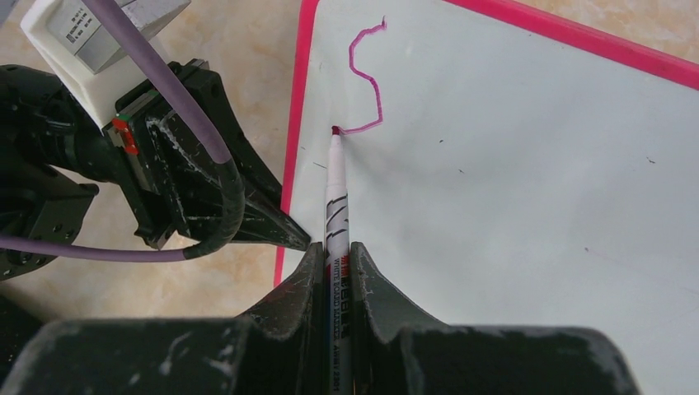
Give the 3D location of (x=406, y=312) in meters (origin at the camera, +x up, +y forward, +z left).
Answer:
(-0.024, 0.077, -0.012)

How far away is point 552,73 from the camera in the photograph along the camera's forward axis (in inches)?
5.02

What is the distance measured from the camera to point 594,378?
0.103ft

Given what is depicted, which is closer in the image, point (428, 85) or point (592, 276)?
point (428, 85)

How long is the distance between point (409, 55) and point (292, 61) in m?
0.236

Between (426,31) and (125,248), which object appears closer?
(426,31)

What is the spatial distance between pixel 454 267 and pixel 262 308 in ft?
0.503

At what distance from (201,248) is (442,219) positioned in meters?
0.130

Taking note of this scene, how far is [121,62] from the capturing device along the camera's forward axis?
16.2cm

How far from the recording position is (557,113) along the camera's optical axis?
0.136 m

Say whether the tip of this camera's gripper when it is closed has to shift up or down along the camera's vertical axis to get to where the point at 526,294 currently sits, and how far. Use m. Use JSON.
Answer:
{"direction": "down", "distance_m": 0.034}

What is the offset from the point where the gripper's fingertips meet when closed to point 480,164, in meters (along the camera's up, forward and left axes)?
(0.037, 0.011, -0.063)

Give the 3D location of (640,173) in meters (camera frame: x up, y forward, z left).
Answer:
(0.011, 0.140, -0.116)

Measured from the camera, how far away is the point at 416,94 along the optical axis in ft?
0.491

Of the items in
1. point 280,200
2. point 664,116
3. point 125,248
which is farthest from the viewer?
point 125,248

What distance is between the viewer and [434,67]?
140mm

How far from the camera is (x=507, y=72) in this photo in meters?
0.132

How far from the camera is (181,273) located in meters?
0.353

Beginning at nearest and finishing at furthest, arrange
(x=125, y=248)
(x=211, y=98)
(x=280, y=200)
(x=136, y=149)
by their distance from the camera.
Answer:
1. (x=136, y=149)
2. (x=211, y=98)
3. (x=280, y=200)
4. (x=125, y=248)

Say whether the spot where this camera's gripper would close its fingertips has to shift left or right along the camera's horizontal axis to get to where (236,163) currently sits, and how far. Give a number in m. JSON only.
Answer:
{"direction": "left", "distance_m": 0.066}

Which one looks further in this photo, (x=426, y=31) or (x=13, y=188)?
(x=13, y=188)

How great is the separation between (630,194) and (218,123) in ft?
0.673

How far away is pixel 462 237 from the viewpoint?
0.191 meters

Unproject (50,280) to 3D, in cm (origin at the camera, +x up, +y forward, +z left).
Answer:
(-8.3, 36.3, 30.9)

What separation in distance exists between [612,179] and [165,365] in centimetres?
17.0

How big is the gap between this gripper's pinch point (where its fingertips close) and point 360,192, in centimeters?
5.4
